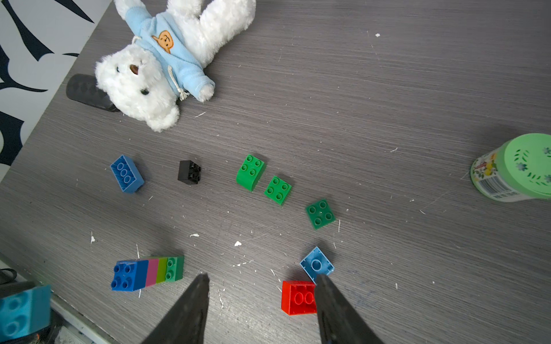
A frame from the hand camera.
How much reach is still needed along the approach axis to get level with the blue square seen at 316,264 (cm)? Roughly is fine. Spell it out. eleven centimetres
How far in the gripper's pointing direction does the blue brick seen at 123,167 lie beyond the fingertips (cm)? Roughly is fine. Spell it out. twenty-six centimetres
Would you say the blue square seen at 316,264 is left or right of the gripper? right
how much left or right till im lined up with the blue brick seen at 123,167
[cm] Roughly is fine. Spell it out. left by twenty-six centimetres
